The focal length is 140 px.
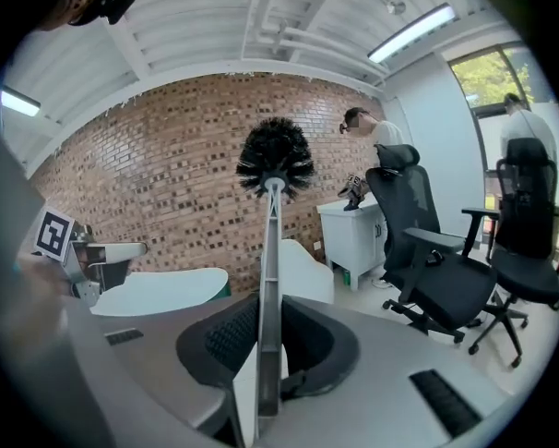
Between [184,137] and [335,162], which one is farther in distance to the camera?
[335,162]

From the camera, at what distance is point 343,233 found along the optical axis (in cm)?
122.0

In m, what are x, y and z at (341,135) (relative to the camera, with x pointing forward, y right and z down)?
(1.484, 0.781, -1.094)

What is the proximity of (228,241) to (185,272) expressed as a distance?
0.502 m

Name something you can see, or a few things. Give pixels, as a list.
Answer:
- thin grey handle (268, 297)

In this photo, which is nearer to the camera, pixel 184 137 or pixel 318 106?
pixel 184 137

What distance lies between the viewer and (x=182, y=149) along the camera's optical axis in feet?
3.313

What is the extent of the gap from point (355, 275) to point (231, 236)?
1.228 m

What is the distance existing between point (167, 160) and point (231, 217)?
0.809 metres

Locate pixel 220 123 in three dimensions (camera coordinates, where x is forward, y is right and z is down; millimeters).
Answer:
(1074, -551, -947)

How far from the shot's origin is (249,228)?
130.7 centimetres

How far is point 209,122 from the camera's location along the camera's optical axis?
3.423 feet

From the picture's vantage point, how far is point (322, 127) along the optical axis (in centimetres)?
139.3

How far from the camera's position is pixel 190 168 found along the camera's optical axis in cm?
106.3

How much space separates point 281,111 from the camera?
4.033 feet

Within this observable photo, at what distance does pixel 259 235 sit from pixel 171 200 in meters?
0.891

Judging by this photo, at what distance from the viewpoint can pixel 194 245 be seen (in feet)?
3.826
